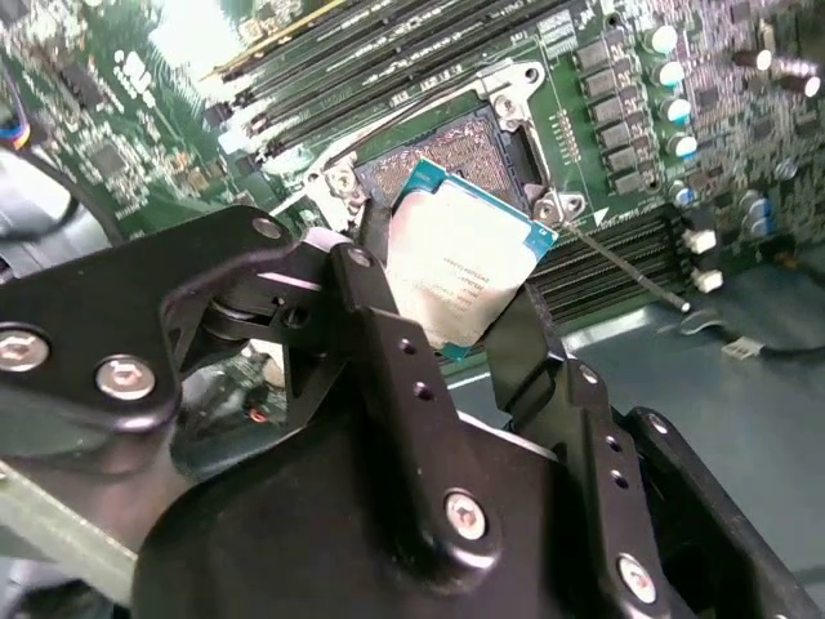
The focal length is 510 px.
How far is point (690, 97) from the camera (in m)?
0.192
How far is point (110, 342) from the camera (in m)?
0.067
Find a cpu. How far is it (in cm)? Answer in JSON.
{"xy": [463, 265], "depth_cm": 15.1}
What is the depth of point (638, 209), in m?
0.217
